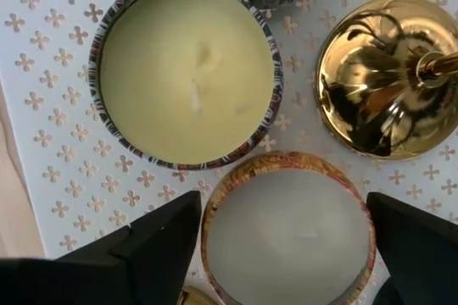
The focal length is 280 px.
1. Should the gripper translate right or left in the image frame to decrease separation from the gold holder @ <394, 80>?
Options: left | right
right
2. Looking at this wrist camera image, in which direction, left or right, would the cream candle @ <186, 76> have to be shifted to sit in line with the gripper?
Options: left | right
right
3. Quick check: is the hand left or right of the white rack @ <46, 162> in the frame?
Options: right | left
right
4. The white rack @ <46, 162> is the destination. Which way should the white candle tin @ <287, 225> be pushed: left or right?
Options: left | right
left
